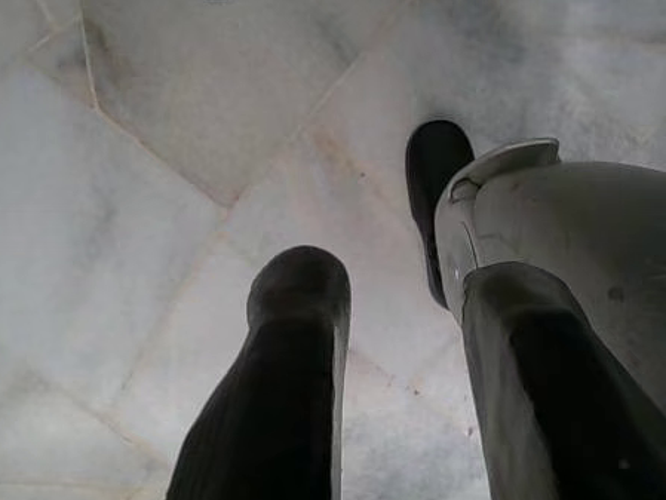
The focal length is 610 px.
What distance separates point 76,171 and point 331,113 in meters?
0.265

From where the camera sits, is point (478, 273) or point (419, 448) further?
point (419, 448)

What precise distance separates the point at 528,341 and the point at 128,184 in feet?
1.983

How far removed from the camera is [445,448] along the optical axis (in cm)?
64.6

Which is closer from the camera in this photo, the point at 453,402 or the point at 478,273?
the point at 478,273

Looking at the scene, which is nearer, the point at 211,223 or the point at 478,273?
the point at 478,273

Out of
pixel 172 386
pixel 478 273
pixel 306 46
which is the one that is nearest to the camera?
pixel 478 273

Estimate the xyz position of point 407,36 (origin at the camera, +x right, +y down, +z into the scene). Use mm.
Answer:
(70, -202, 573)

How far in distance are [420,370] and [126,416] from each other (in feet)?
1.063

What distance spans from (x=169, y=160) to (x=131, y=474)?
351mm

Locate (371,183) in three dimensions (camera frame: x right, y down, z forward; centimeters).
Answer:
(3.8, -6.6, 60.2)

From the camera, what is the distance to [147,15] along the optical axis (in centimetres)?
58.9

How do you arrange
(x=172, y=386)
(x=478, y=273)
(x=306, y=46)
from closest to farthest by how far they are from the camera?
(x=478, y=273) < (x=306, y=46) < (x=172, y=386)

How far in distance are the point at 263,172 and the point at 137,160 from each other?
0.420 ft

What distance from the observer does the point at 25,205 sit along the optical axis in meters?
0.636

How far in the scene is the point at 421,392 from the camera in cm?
63.4

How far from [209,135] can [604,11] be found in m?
0.394

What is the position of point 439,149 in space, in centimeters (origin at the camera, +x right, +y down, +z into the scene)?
(10.0, -9.4, 56.5)

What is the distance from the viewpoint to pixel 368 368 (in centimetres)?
63.5

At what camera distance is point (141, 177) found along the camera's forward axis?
24.45 inches

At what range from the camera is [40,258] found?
645mm

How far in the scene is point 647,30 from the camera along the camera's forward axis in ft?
1.816

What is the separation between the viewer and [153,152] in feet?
2.019
